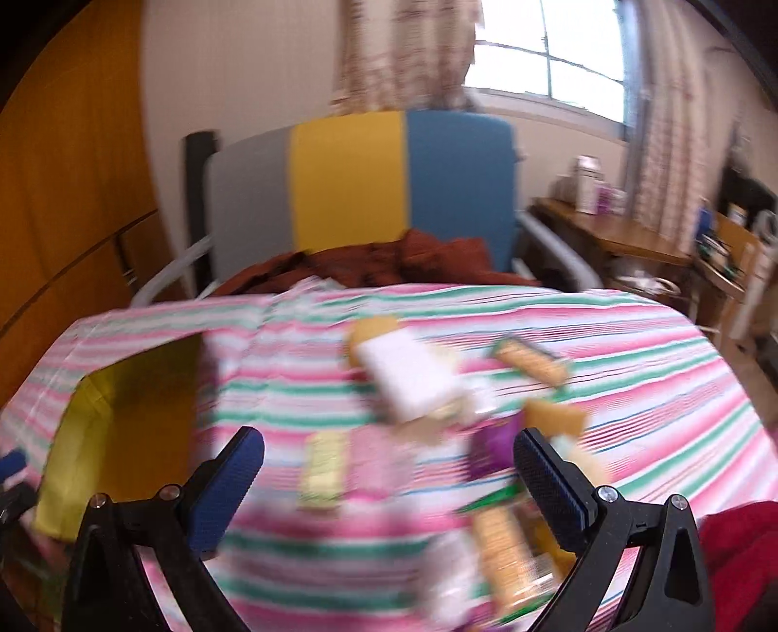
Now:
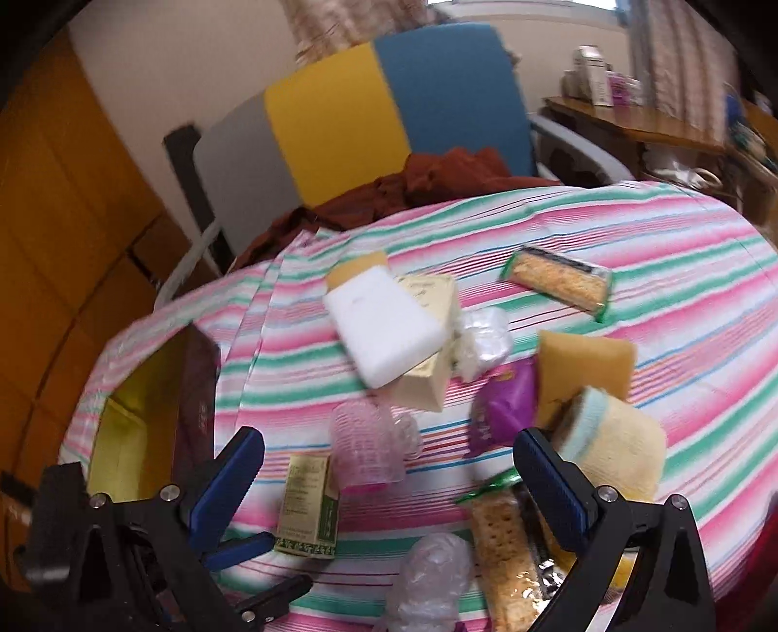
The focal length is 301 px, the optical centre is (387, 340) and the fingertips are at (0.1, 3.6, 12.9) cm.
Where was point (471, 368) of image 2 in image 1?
[471, 417]
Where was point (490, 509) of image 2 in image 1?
[490, 517]
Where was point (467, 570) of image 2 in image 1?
[476, 564]
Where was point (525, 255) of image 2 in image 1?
[510, 341]
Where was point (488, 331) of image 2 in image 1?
[486, 392]
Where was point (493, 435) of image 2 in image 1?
[490, 463]
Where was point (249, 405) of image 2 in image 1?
[262, 422]
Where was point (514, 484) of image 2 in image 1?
[504, 502]
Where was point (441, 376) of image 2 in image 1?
[444, 421]
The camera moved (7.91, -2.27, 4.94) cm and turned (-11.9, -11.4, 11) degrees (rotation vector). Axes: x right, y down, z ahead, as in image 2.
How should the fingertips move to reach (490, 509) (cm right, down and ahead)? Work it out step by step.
In image 1: (490, 517)
Lens distortion: too large to triangulate
Depth by eye ≈ 14.4 cm
Right of the camera ≈ 5.9 cm
Down from the camera ≈ 9.6 cm
From the fingertips = (right, down, depth) − fingertips = (5.9, 9.6, 14.4) − (0.1, 3.6, 12.9) = (5.8, 6.0, 1.5) cm
Would the fingertips close on that exact spot? no
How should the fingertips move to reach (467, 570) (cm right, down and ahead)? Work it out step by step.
In image 1: (476, 564)
Lens distortion: large, but it has little effect on this depth
With the camera's turn undone = (476, 564) rotated by (11.9, 11.4, -11) degrees = (566, 469)
Disparity in y = 469 − 570 = -101 px
Pixels from centre = 469 − 340 = 129 px
Depth = (focal length × move down − pixels from centre × move ahead) ÷ disparity = (301 × (-2.27) − 129 × 4.94) ÷ (-101) = (-683.27 − 637.26) ÷ (-101) = -1320.53 ÷ (-101) = 13.1 cm
Right of the camera ≈ 4.6 cm
Down from the camera ≈ 13.2 cm
From the fingertips = (right, down, depth) − fingertips = (4.6, 13.2, 13.1) − (0.1, 3.6, 12.9) = (4.5, 9.6, 0.2) cm
Would the fingertips close on that exact spot? no
